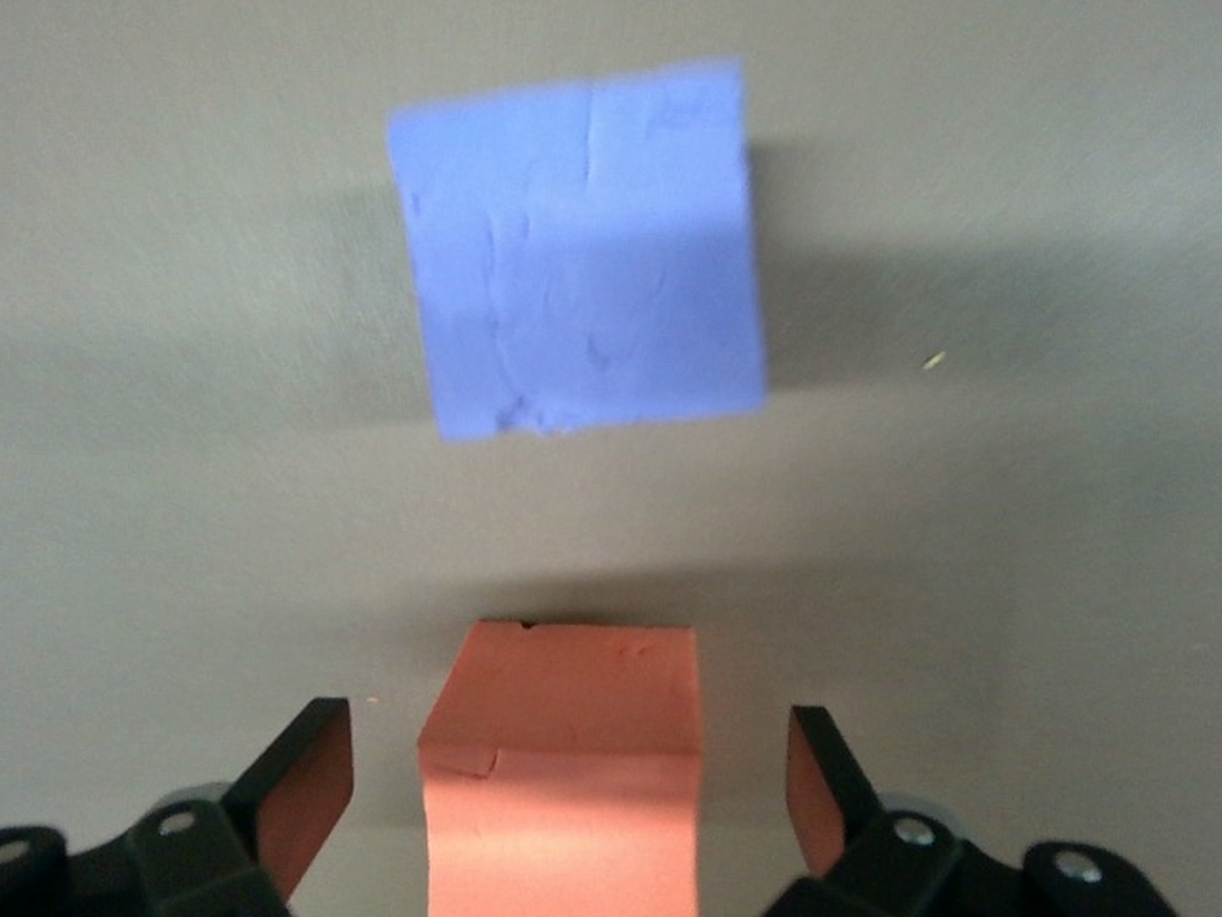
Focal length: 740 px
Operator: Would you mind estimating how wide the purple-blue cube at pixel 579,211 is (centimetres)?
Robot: About 6.0 centimetres
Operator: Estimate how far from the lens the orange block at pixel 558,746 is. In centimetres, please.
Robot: About 15.8 centimetres
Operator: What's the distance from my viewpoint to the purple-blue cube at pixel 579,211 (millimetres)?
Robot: About 129 millimetres
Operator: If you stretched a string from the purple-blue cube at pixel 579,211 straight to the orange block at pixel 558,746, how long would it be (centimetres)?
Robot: About 10.8 centimetres
